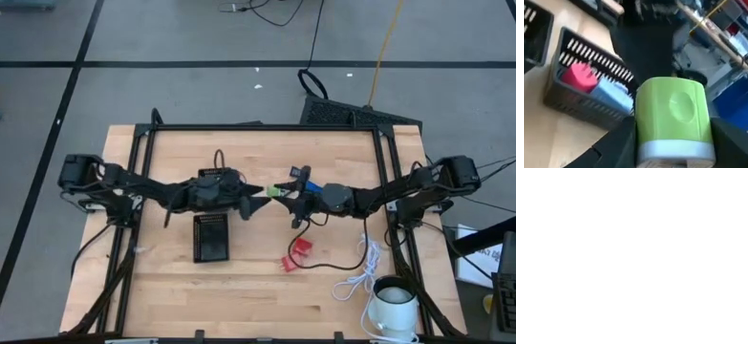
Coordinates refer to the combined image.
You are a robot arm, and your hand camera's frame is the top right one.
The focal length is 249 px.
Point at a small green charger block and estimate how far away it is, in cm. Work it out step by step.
Location: (673, 125)
Edge pixels: (636, 126), (710, 126)
Span in the image = 710 - 636 = 74 px
Real span ≈ 2.8 cm
Depth = focal length × real span / span in the image = 249 × 2.8 / 74 = 9.4 cm
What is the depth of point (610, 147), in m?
0.073
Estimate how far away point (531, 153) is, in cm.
23.9
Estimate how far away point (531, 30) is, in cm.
32.0
